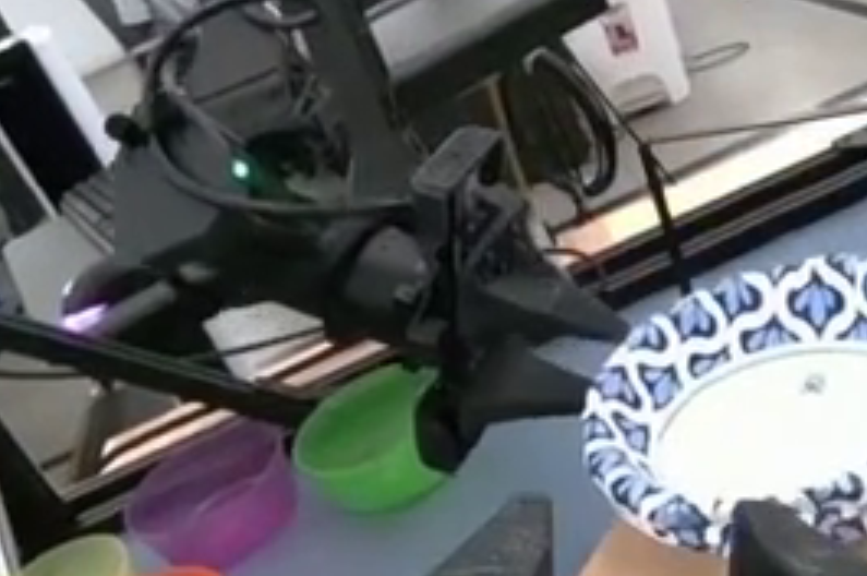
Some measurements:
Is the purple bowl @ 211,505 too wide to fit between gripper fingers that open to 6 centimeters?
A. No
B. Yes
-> B. Yes
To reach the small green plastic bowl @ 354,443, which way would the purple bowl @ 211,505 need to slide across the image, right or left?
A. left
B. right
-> B. right
